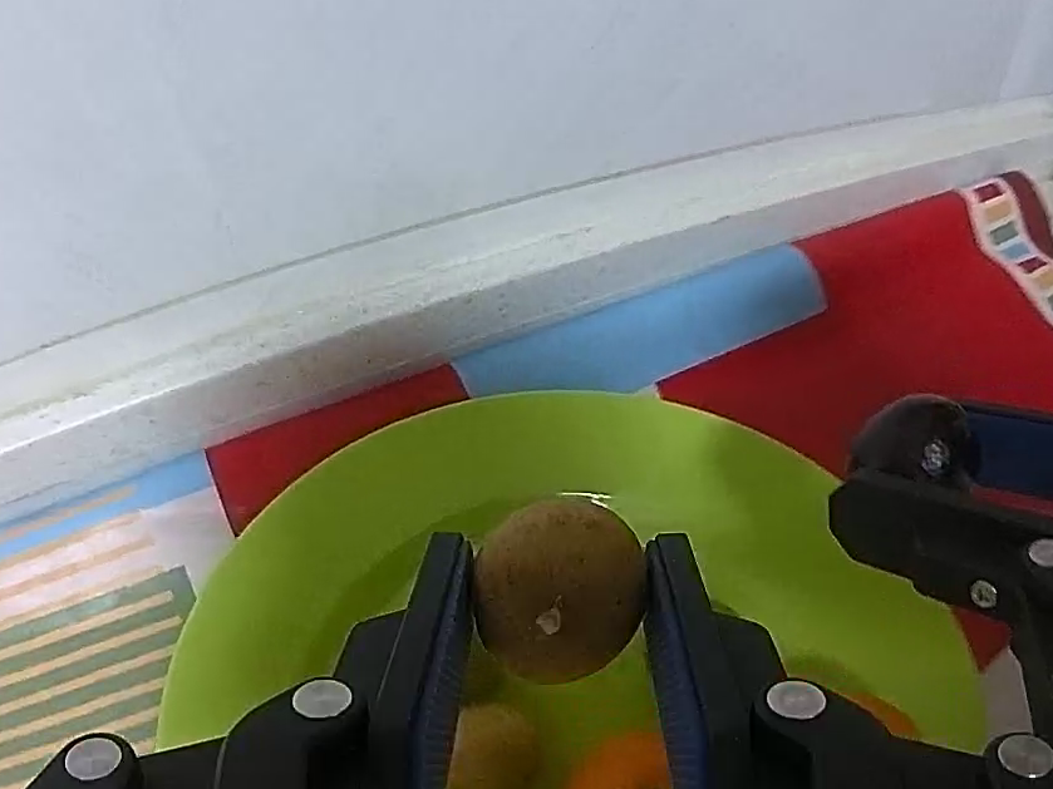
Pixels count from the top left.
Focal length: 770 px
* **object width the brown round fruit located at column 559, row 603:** 0.025 m
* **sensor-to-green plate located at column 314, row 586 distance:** 0.194 m
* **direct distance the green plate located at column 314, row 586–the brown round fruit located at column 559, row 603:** 0.116 m
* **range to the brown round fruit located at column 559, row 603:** 0.102 m
